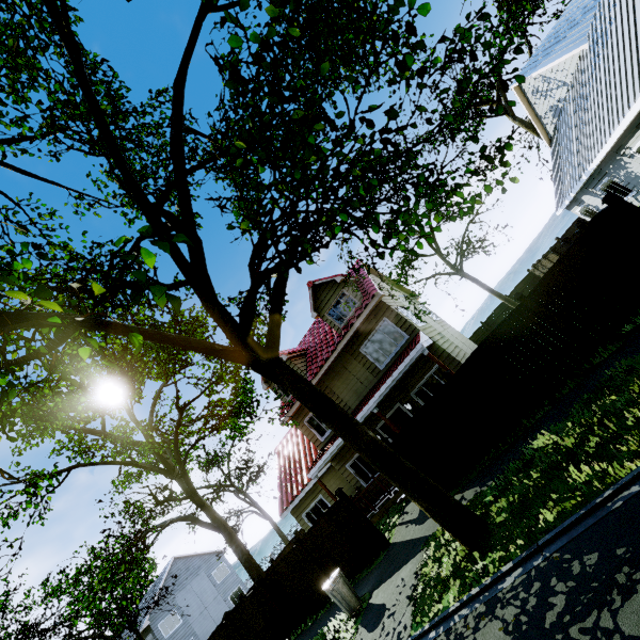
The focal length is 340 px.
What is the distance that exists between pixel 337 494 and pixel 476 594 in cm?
649

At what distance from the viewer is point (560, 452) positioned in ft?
19.5

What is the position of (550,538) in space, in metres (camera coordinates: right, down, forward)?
(3.25, 3.08, 4.87)

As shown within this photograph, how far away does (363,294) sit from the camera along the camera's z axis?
53.1ft

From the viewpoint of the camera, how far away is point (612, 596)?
11.3ft

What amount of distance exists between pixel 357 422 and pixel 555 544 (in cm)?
370

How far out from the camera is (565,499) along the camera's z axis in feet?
17.1

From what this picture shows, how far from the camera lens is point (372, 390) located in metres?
15.0

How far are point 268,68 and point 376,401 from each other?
1213 centimetres

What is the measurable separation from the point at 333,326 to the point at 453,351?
5579mm

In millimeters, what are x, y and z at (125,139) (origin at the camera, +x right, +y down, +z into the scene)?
(-7505, -6958, 13006)

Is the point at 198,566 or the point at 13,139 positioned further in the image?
the point at 198,566

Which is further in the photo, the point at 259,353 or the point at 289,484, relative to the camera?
the point at 289,484

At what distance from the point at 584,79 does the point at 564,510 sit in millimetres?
17821

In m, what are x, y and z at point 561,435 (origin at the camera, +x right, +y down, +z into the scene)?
(4.56, 2.19, 6.55)

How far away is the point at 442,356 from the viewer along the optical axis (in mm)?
14499

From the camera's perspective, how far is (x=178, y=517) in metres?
18.9

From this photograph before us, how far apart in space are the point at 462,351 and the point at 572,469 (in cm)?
1124

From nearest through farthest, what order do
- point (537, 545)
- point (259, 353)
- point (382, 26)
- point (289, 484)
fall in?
1. point (382, 26)
2. point (537, 545)
3. point (259, 353)
4. point (289, 484)

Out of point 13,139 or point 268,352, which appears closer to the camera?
point 268,352

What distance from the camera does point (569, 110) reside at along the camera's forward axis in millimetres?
17537

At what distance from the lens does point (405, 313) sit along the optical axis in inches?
654

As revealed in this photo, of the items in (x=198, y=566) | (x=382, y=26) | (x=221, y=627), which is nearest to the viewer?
(x=382, y=26)
